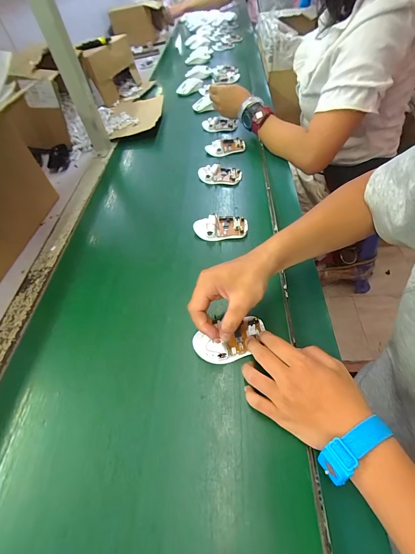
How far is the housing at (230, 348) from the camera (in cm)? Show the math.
Edge pixels: (194, 351), (265, 329)
True size ≈ 9.9 cm
Size in the image = √((265 - 194)² + (351 - 329)²) = 74 px
Focal length ≈ 280 px
Depth = focal length · true size / size in the image = 280 · 9.9 / 74 = 37.5 cm
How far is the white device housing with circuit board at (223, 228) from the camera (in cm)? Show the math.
Edge pixels: (192, 228), (248, 228)
True size ≈ 10.2 cm
Size in the image = 248 - 192 = 56 px
Depth = focal length · true size / size in the image = 280 · 10.2 / 56 = 51.0 cm
